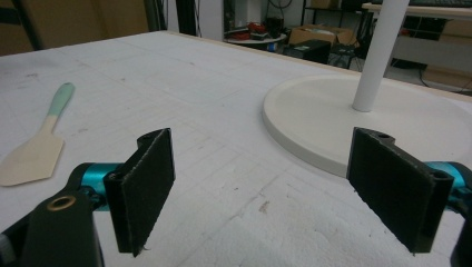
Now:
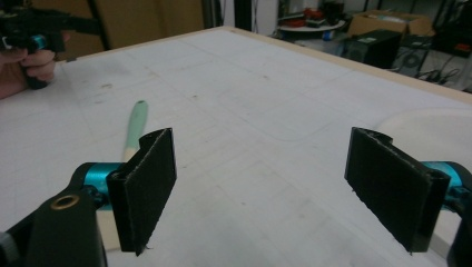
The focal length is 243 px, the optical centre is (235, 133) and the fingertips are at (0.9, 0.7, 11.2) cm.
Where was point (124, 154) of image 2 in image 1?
[44, 121]
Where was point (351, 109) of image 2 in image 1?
[259, 81]
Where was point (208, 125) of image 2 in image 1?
[132, 97]
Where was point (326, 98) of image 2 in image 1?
[241, 75]
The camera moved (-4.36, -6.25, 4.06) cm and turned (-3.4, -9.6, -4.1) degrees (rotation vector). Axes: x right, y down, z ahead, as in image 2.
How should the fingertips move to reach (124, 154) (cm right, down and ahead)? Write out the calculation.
Same point in image 1: (44, 121)
Lens distortion: small
With the camera's turn undone = (44, 121) rotated by (3.4, 9.6, 4.1) degrees = (103, 98)
Disparity in y = 98 - 154 = -56 px
Pixels from centre = 98 - 133 = -35 px
Depth = (focal length · move down - pixels from centre · move ahead) / disparity = (243 · (-6.25) - (-35) · 4.06) / (-56) = (-1518.75 - (-142.1)) / (-56) = -1376.65 / (-56) = 24.6 cm
Right of the camera ≈ -11.4 cm
Down from the camera ≈ 2.2 cm
From the fingertips = (right, down, depth) - fingertips = (-11.4, 2.2, 24.6) - (0.9, 0.7, 11.2) = (-12.3, 1.5, 13.4) cm
Between the fingers? no
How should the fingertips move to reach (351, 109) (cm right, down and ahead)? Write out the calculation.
Same point in image 1: (259, 81)
Lens distortion: small
With the camera's turn undone = (259, 81) rotated by (3.4, 9.6, 4.1) degrees = (306, 67)
Disparity in x = 306 - 351 = -45 px
Pixels from centre = 306 - 235 = 71 px
Depth = (focal length · move right - pixels from centre · move ahead) / disparity = (243 · (-4.36) - 71 · 4.06) / (-45) = (-1059.48 - 288.26) / (-45) = -1347.74 / (-45) = 29.9 cm
Right of the camera = (x - centre x) · depth / focal length = (351 - 235) · 29.9 / 243 = 14.3 cm
Down from the camera = (y - centre y) · depth / focal length = (109 - 133) · 29.9 / 243 = -3.0 cm
From the fingertips = (right, down, depth) - fingertips = (14.3, -3.0, 29.9) - (0.9, 0.7, 11.2) = (13.4, -3.7, 18.7) cm
Between the fingers? no
